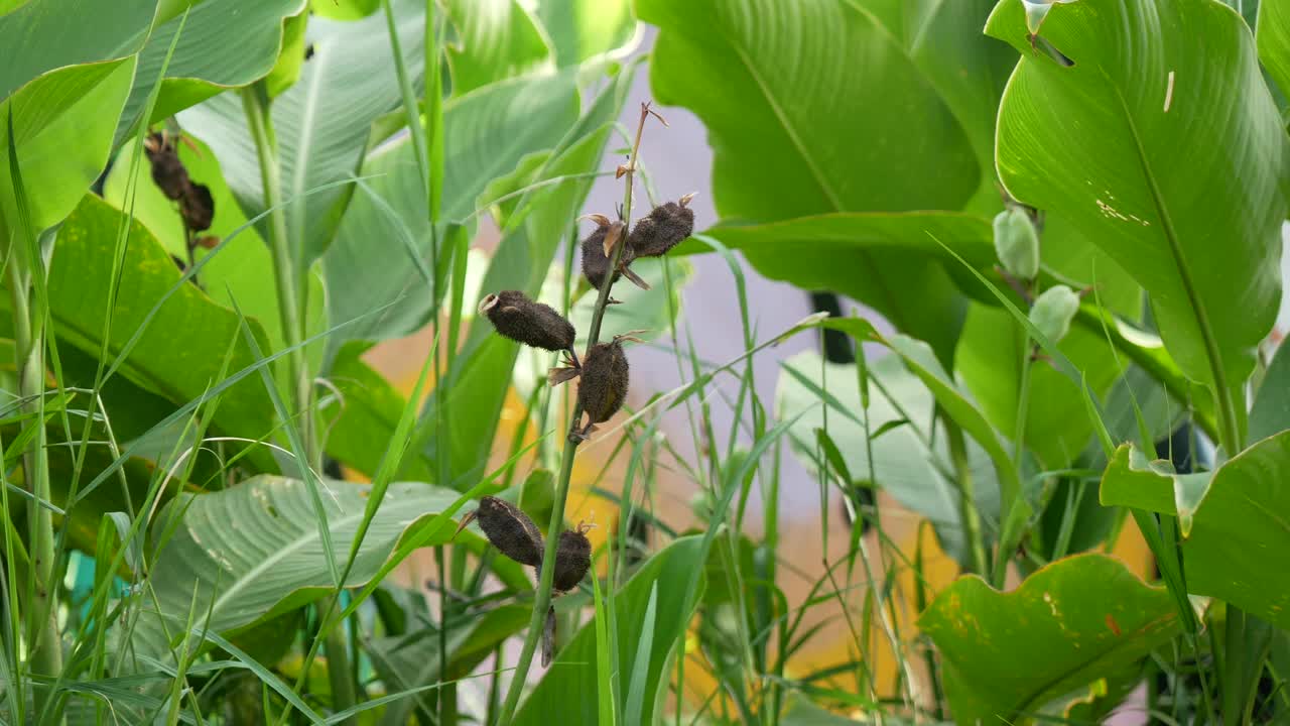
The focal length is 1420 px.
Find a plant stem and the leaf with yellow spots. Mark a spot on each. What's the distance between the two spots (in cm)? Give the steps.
Plant stem: at (293, 340), depth ≈ 61.8 cm
Leaf with yellow spots: at (1042, 634), depth ≈ 55.2 cm
Gap across the image ≈ 32.9 cm
Depth gap = 61.8 − 55.2 = 6.6 cm
Straight-line distance = √(gap across the image² + depth gap²) = √(32.9² + 6.6²) = 33.6 cm
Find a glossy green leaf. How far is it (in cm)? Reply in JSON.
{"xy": [268, 551], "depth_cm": 56.0}
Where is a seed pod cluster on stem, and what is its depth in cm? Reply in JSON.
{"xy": [532, 550], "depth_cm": 42.6}
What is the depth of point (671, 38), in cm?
70.1
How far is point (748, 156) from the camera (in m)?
0.76
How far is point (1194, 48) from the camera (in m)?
0.49
